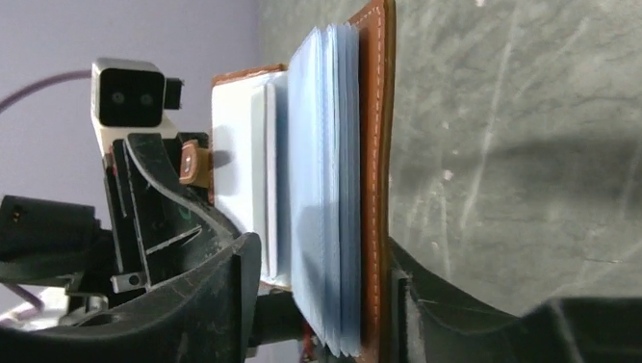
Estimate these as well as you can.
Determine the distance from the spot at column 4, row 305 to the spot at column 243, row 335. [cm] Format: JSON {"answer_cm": 76.9}
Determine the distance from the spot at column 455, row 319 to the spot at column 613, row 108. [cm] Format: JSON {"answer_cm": 12.3}
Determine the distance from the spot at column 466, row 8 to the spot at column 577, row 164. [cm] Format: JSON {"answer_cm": 10.8}
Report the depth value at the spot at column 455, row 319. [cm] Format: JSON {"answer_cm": 7.0}
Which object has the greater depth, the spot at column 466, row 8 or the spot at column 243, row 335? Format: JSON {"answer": "spot at column 466, row 8"}
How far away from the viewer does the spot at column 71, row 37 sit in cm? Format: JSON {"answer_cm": 71.7}
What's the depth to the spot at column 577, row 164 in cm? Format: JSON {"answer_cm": 16.2}
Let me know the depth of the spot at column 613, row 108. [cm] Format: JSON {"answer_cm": 14.7}
